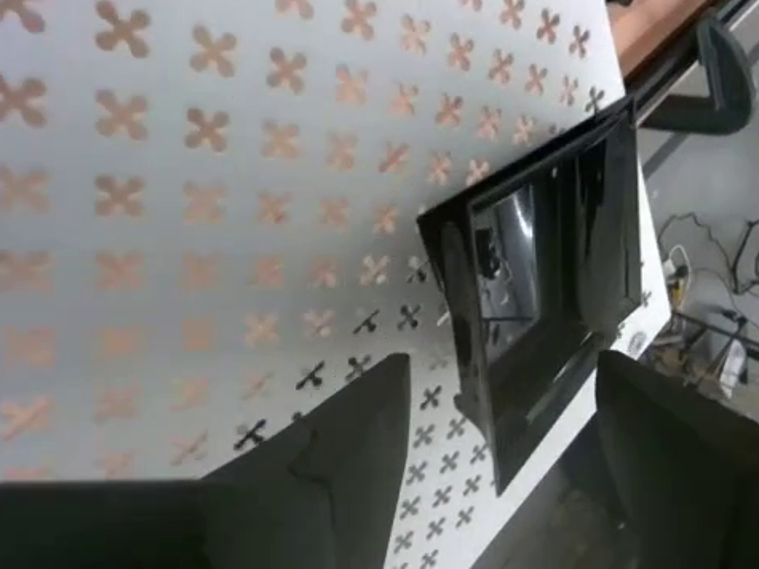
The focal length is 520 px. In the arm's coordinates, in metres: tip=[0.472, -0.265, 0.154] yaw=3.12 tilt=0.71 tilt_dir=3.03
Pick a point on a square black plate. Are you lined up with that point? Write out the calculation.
Square black plate: at (552, 267)
Going straight down, the gripper lands at: (439, 332)
Error right in the picture ≈ 0.026 m
Error up in the picture ≈ 0.014 m
Picture right, in the arm's axes = (cos(yaw), sin(yaw)) = (cos(3.12), sin(3.12)) = (-1.000, 0.022)
Picture up, in the arm's axes = (-sin(yaw), cos(yaw)) = (-0.022, -1.000)
Move = error right × picture right + error up × picture up = 0.026 × (-1.000, 0.022) + 0.014 × (-0.022, -1.000) = (-0.026, -0.013) m
Target = tip + move = (0.472, -0.265) + (-0.026, -0.013) = (0.446, -0.278) m
Length of the move = √((-0.026)² + (-0.013)²) = 0.029 m
Lined up (within 0.02 m)? 0.029 ≥ 0.02, so no
